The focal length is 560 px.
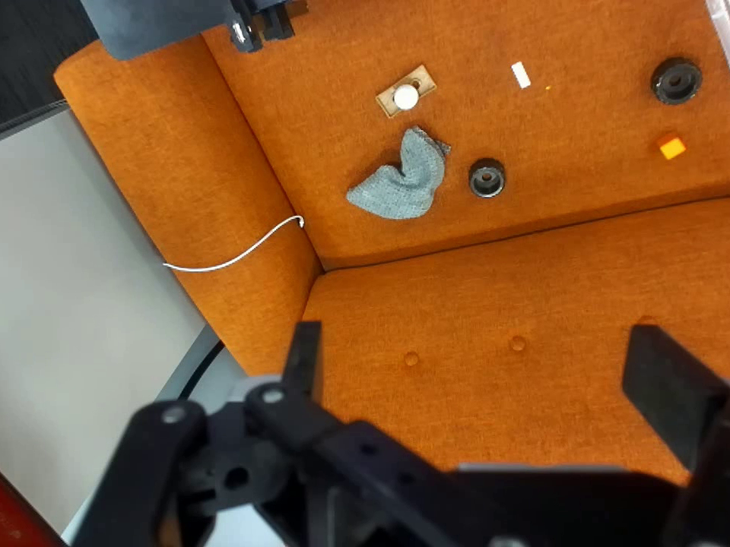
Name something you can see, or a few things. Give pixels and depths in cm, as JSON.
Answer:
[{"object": "armrest", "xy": [191, 167], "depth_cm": 91.5}, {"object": "couch", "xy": [557, 297], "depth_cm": 86.9}]

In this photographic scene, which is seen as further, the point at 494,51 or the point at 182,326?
the point at 182,326

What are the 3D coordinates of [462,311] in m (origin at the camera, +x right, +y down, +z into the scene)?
(0.162, 0.064, 0.925)

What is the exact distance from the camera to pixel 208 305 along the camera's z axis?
1064mm

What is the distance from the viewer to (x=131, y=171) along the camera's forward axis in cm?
91.5

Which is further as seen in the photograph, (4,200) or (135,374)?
(135,374)

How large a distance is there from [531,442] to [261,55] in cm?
73.5

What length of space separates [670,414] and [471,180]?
0.84m

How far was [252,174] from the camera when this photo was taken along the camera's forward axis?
3.301 feet

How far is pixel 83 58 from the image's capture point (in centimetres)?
85.4

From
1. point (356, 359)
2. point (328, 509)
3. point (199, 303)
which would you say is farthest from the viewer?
point (199, 303)

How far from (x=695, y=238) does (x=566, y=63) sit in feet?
1.07

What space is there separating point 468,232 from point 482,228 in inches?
1.07

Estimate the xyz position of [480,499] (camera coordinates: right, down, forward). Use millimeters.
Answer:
(16, 32, 78)

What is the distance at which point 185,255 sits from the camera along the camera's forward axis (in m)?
0.99

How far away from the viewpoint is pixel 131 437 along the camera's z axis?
10.1cm

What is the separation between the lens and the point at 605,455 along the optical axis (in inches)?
28.82

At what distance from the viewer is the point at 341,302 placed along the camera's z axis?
1.04m
